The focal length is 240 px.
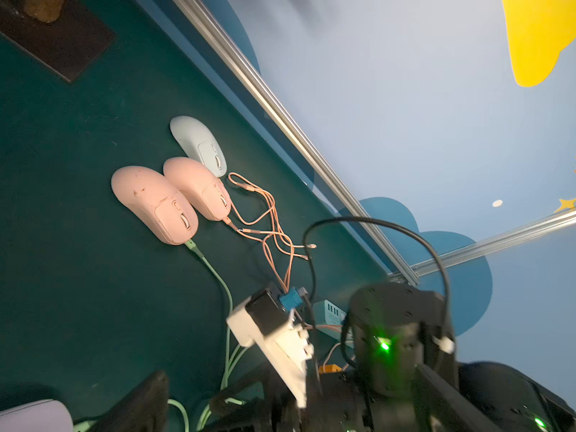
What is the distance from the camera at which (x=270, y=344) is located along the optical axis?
18.4cm

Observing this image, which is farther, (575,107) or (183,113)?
(575,107)

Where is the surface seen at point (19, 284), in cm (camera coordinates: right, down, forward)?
(-22.1, 5.2, 19.5)

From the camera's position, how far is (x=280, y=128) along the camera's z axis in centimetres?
58.5

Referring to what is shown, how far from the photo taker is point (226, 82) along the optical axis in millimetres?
538

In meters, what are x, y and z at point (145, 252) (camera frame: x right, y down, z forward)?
(-0.167, 0.041, 0.280)

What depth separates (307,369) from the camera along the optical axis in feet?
0.650

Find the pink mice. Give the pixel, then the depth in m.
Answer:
[156, 206], 0.278 m

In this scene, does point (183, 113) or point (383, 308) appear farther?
point (183, 113)

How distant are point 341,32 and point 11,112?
524 millimetres

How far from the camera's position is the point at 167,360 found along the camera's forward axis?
9.75 inches

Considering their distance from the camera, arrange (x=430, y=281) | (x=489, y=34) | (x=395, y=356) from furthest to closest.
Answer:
(x=430, y=281) → (x=489, y=34) → (x=395, y=356)

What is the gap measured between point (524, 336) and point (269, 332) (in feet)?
2.656

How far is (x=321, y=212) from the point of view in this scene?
0.677 metres

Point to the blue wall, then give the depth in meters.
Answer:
(433, 112), 0.587 meters

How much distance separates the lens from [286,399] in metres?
0.191

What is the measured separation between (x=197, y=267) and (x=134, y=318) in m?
0.093

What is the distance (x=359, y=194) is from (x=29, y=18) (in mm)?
707

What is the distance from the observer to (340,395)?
186mm
